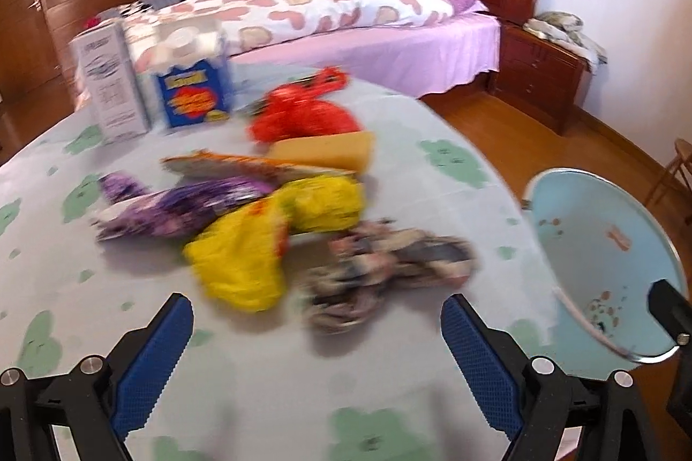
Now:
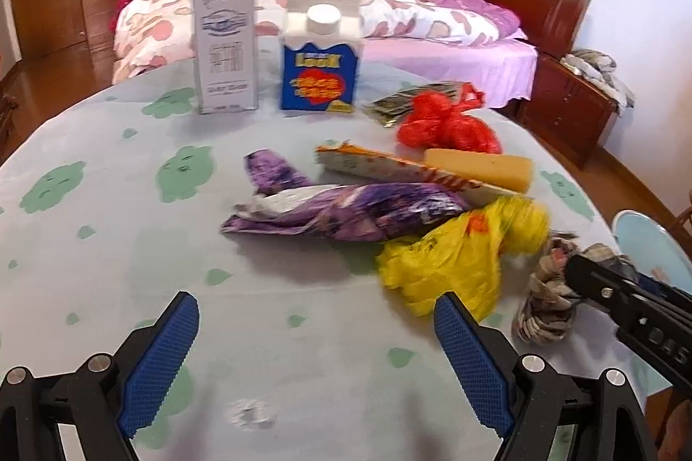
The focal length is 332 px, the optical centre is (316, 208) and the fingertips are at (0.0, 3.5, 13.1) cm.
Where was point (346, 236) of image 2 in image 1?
[163, 234]
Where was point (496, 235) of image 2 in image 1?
[273, 218]
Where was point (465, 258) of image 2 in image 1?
[245, 243]
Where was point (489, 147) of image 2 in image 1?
[339, 128]
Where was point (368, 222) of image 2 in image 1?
[174, 220]
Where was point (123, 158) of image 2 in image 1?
[45, 192]
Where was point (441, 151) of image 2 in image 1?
[289, 141]
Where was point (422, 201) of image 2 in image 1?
[221, 194]
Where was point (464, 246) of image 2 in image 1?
[243, 231]
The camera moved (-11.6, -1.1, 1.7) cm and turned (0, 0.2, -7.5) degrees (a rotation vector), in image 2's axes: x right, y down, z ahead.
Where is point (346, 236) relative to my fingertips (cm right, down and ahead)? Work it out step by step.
Same point in image 1: (163, 234)
Lens distortion: too large to triangulate
Depth ≈ 17.5 cm
Right of the camera = (x − centre x) × depth / focal length = (346 − 316) × 17.5 / 332 = 1.6 cm
Down from the camera = (y − centre y) × depth / focal length = (236 − 208) × 17.5 / 332 = 1.5 cm
From the fingertips = (right, down, depth) − fingertips = (1.6, 1.5, 17.5) − (0.0, 3.5, 13.1) = (1.6, -2.0, 4.4) cm
Would the fingertips close on that exact spot? no
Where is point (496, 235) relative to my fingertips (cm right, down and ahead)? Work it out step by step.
Same point in image 1: (273, 218)
Lens distortion: too large to triangulate
Depth ≈ 15.2 cm
Right of the camera ≈ 9.3 cm
Down from the camera ≈ 1.4 cm
From the fingertips = (right, down, depth) − fingertips = (9.3, 1.4, 15.2) − (0.0, 3.5, 13.1) = (9.3, -2.1, 2.1) cm
Would the fingertips close on that exact spot? no
